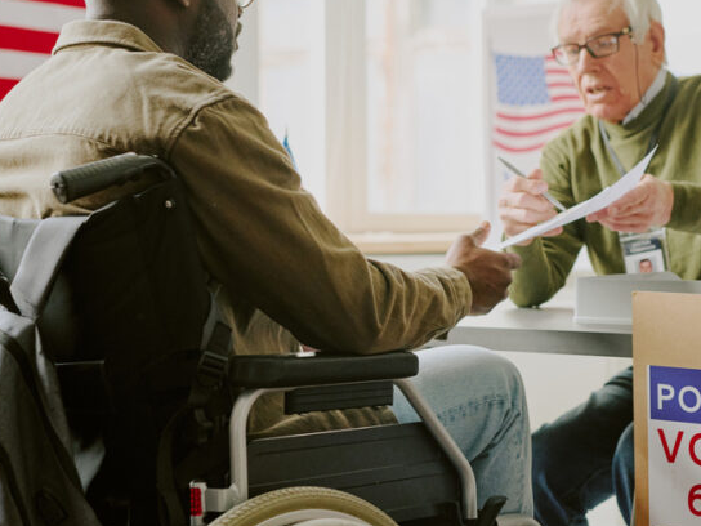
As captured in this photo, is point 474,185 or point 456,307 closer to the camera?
point 456,307

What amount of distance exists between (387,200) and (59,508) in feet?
9.52

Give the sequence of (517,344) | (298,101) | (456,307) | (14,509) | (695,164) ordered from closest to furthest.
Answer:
(14,509) < (456,307) < (517,344) < (695,164) < (298,101)

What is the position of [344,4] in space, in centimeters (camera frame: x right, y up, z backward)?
(-2, 79, -356)

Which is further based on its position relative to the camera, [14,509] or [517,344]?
[517,344]

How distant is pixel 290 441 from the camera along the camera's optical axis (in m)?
1.21

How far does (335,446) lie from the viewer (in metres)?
1.23

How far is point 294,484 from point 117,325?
25cm

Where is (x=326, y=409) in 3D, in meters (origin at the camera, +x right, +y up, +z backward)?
(-0.02, -0.15, -1.20)

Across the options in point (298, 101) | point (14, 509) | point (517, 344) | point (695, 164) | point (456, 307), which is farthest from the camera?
point (298, 101)

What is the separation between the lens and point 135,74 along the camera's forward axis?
117 cm

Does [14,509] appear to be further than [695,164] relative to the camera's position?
No

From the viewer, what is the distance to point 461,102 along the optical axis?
4073 mm

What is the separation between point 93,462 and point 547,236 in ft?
3.58

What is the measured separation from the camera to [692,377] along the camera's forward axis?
1406 mm

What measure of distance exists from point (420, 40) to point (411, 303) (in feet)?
9.30

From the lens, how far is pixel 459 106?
4074 mm

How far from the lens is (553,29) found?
2.05 m

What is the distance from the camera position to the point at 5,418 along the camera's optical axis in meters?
1.06

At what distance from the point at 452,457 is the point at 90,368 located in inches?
16.1

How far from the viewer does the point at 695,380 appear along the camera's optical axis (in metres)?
1.40

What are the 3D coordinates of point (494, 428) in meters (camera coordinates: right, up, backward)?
(0.17, -0.20, -1.41)

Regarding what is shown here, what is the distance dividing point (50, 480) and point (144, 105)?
1.18 ft
